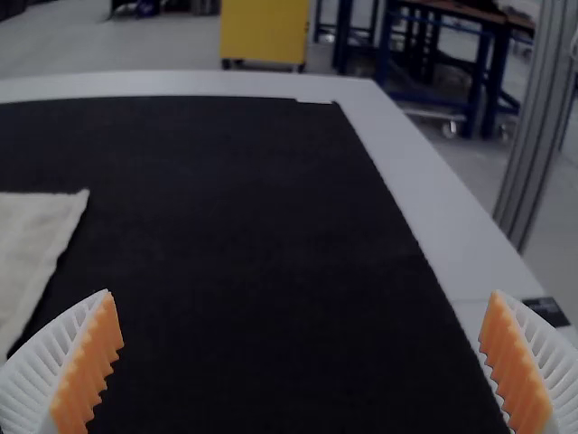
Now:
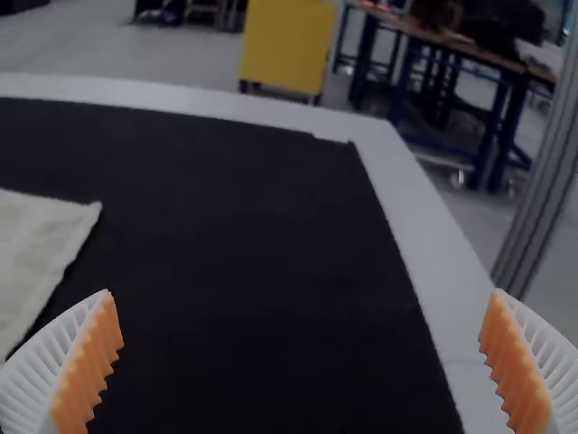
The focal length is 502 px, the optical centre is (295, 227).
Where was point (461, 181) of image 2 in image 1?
[453, 131]
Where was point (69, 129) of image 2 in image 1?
[53, 125]
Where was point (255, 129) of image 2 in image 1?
[238, 101]
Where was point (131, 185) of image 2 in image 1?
[118, 170]
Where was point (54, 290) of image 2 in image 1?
[48, 281]
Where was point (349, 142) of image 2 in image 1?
[333, 102]
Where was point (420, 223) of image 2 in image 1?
[412, 174]
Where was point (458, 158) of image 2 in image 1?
[448, 110]
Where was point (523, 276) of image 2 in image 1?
[524, 219]
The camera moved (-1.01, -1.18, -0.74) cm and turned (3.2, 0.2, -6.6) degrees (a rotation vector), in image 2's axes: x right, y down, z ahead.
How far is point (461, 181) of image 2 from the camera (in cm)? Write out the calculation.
Same point in image 1: (453, 131)
Lens distortion: too large to triangulate
Depth by eye ~ 322.3 cm
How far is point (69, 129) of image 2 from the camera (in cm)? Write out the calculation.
Same point in image 1: (53, 125)
Lens distortion: too large to triangulate
Depth by eye ~ 74.6 cm
